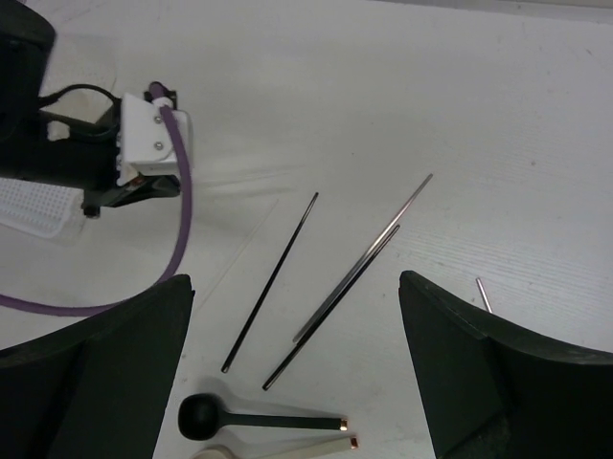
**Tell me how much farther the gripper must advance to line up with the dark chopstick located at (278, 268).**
16.4 centimeters

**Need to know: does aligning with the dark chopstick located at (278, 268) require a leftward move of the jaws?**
yep

